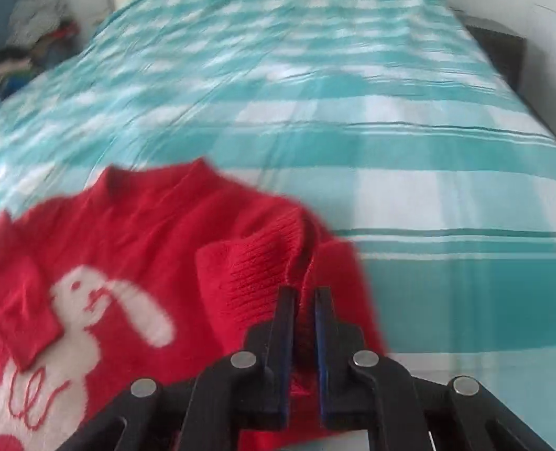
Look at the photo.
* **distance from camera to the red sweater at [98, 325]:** 0.21 meters
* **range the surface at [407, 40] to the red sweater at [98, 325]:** 0.79 meters
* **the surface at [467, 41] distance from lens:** 0.67 meters
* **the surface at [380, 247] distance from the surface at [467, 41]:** 0.81 meters
